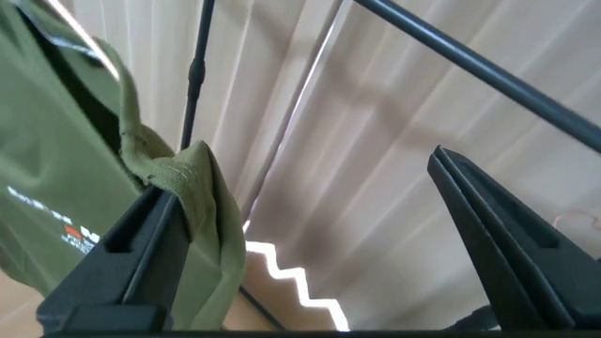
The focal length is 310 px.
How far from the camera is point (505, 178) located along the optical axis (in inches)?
25.32

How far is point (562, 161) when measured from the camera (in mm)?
570

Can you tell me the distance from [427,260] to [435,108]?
1.465ft

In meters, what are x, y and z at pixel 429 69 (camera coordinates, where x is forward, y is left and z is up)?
(0.611, -0.259, 0.200)

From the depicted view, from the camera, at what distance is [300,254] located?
3.874 feet

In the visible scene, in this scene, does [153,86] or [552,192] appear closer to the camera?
[552,192]

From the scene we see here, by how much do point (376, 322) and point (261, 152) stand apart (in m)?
0.77

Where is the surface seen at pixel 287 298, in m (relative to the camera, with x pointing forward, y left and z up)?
(1.173, 0.045, -0.490)

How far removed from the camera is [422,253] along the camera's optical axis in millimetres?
859

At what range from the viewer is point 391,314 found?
3.524 ft

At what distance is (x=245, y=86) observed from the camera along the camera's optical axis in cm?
87.5

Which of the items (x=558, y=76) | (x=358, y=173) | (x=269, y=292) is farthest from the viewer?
(x=269, y=292)

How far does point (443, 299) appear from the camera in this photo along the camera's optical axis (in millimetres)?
907

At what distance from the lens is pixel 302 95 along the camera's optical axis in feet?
2.62

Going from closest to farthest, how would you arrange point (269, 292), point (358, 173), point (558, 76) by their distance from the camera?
point (558, 76), point (358, 173), point (269, 292)

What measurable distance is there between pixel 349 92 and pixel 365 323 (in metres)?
0.92

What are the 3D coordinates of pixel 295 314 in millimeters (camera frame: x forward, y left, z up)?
(1148, 16, -540)

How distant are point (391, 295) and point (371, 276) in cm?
8.9

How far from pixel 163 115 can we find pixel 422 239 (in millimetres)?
982

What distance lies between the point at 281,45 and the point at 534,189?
2.070 ft

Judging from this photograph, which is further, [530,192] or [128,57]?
[128,57]

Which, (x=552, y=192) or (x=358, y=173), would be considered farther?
(x=358, y=173)

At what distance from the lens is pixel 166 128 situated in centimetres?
118.7
